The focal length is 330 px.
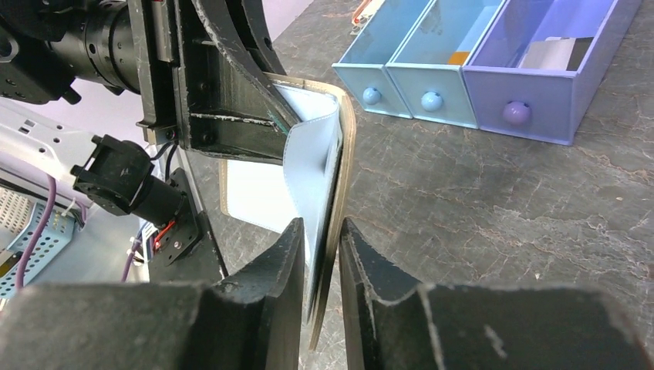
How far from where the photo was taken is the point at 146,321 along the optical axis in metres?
0.032

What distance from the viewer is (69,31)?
0.683 feet

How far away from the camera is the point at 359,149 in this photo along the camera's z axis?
38.5cm

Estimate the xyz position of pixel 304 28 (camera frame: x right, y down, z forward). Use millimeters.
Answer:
(-40, -298, 630)

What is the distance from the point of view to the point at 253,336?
0.052 meters

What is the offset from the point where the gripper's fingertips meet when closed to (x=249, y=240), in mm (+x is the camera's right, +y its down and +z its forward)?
(-91, 49, 256)

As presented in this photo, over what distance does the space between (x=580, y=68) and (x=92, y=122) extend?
2.608ft

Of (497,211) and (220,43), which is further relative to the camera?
(497,211)

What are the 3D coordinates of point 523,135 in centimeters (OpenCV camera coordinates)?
(16.7, -4.3, 27.9)

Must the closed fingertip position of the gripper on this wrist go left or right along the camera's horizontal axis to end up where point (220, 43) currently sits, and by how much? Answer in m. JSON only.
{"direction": "left", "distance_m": 0.048}

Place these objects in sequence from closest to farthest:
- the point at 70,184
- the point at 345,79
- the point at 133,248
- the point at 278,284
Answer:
the point at 278,284
the point at 345,79
the point at 70,184
the point at 133,248

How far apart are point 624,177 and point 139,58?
0.315m

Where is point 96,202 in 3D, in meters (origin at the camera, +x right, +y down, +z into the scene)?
(-0.293, 0.021, 0.424)

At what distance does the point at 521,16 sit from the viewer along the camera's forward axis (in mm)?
292

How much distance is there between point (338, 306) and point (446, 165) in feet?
0.531

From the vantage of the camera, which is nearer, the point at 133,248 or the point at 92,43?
the point at 92,43

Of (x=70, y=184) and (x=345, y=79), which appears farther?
(x=70, y=184)

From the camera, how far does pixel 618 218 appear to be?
8.57 inches

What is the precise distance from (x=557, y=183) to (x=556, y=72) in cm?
8.5

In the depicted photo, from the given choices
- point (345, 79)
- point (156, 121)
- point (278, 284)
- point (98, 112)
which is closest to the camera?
point (278, 284)

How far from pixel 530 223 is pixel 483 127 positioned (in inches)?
3.96

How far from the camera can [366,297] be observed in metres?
0.064

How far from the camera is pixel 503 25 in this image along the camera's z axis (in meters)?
0.274

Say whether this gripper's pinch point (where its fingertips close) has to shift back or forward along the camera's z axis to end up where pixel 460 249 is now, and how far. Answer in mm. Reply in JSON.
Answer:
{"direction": "forward", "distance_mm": 114}

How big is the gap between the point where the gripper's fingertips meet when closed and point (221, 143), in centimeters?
8.8

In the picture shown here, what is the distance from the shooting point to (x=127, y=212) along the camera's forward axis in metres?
0.449

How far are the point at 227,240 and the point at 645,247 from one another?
396 millimetres
